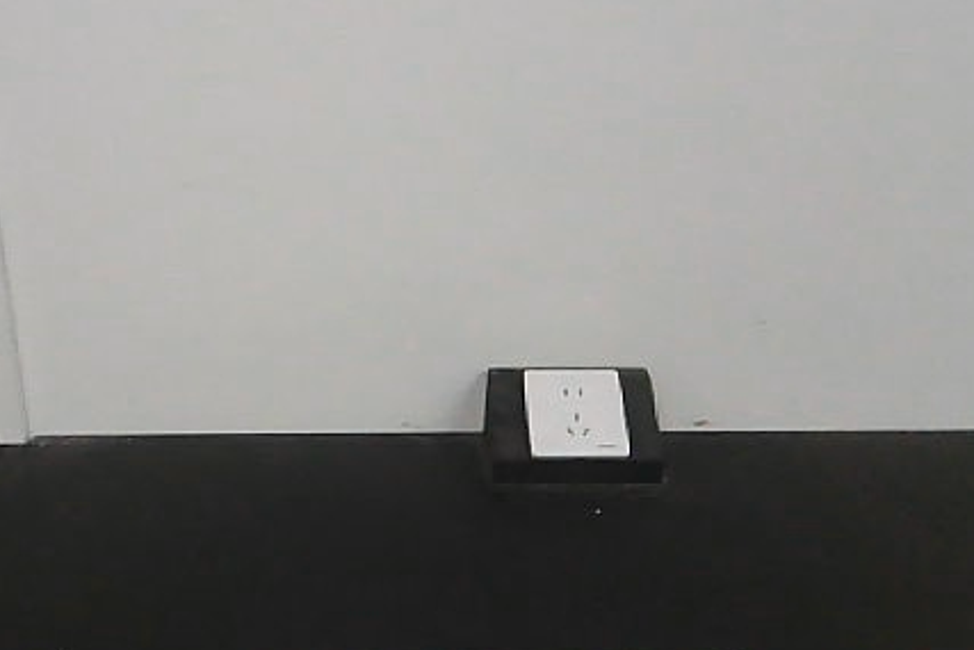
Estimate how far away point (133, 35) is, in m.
0.895
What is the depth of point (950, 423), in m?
1.056
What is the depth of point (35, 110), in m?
0.923
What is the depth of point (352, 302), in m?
0.999
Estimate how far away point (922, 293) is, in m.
1.006
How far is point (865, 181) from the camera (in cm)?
96.7
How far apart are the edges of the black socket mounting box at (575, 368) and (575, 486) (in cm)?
11.0
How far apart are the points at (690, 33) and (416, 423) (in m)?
0.415
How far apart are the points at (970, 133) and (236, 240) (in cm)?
62.8
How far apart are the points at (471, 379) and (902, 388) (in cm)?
40.3
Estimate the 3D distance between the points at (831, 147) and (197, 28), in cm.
53.8
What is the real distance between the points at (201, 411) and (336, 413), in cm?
12.5
